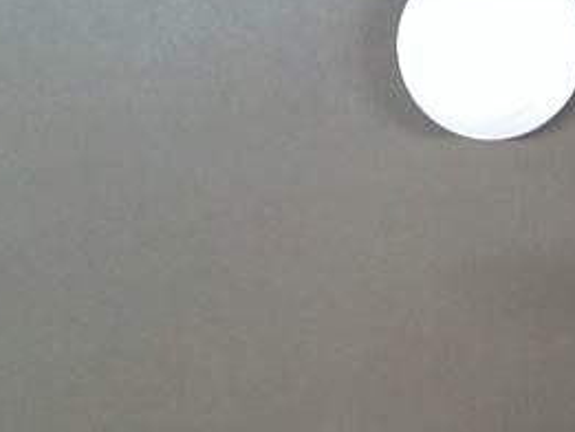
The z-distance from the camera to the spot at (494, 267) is 594 mm.
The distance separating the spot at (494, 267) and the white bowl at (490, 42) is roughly 158 mm.
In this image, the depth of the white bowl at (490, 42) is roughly 548 mm.
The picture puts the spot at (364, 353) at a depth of 622 mm.
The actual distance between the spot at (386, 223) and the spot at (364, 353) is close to 97 mm.
